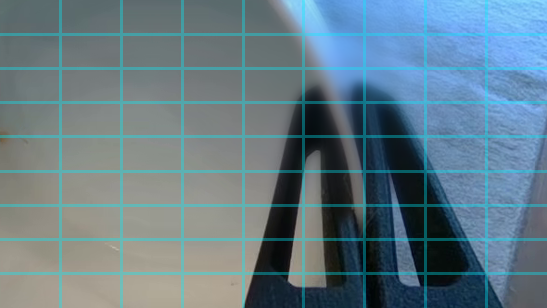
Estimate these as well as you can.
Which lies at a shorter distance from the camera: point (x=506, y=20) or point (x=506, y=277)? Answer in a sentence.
Measured from the camera, the closer of point (x=506, y=20) and point (x=506, y=277) is point (x=506, y=277).

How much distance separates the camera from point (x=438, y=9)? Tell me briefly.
The depth of point (x=438, y=9) is 49 inches.

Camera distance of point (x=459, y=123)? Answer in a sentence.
The estimated depth of point (x=459, y=123) from the camera is 42 inches.

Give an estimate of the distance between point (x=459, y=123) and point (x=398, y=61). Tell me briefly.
The 3D distance between point (x=459, y=123) and point (x=398, y=61) comes to 7 inches.

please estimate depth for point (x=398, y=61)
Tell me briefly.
Point (x=398, y=61) lies at roughly 45 inches from the camera.

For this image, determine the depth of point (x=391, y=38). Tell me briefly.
From the lens, point (x=391, y=38) is about 47 inches away.

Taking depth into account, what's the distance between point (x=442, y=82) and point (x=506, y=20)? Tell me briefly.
Between point (x=442, y=82) and point (x=506, y=20), the distance is 10 inches.

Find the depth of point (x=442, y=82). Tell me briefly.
The camera's distance to point (x=442, y=82) comes out to 44 inches.

